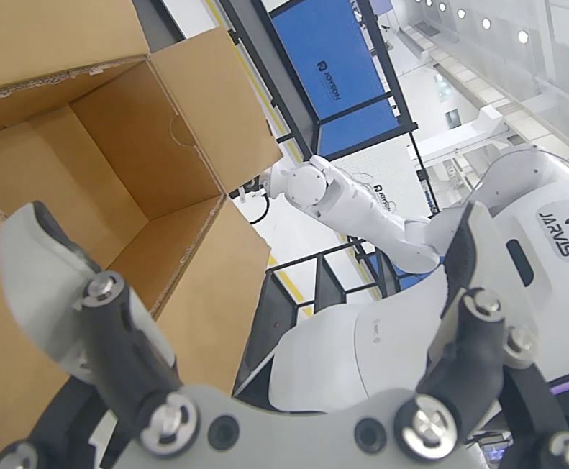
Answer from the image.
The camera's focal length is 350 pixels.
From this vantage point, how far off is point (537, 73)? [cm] roughly 497.5 centimeters
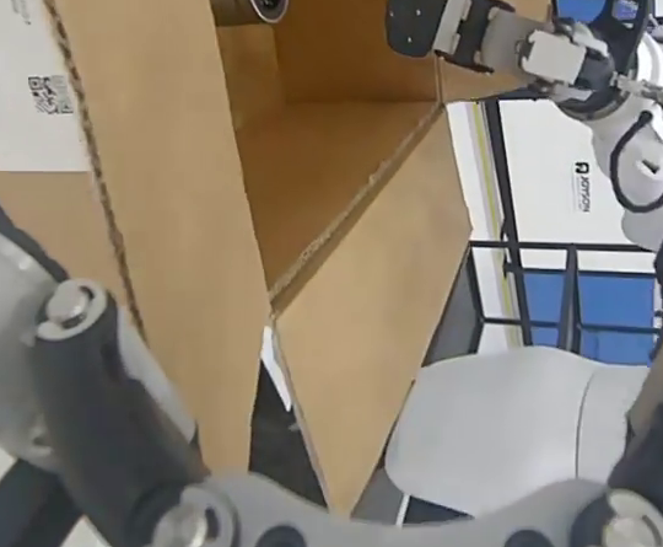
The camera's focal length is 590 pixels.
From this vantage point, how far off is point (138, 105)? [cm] roughly 14.0 centimeters
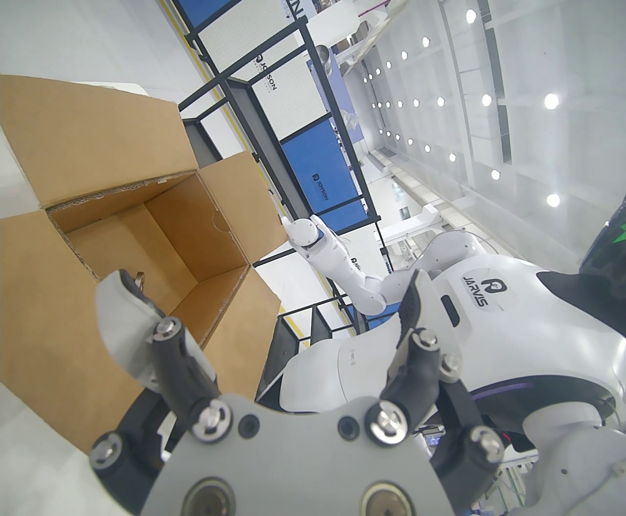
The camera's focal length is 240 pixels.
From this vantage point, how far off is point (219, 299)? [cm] roughly 43.9 centimeters
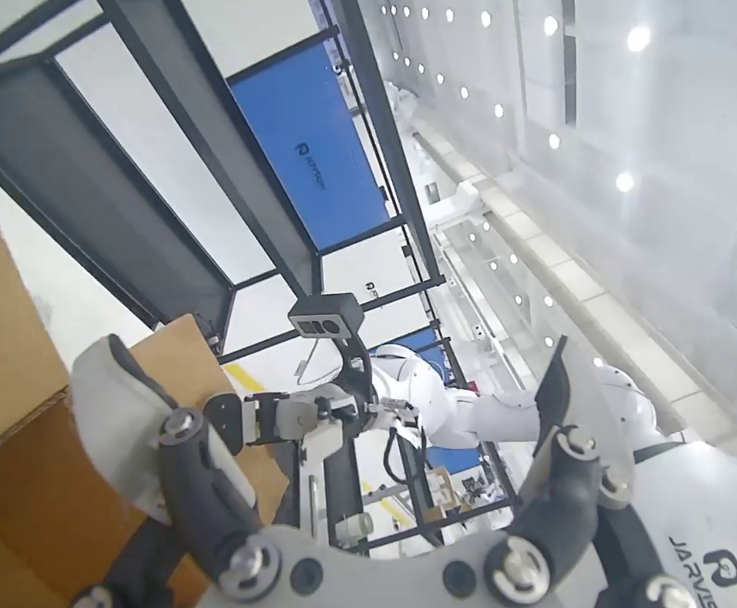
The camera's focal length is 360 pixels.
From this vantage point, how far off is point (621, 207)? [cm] roughly 466.1 centimeters
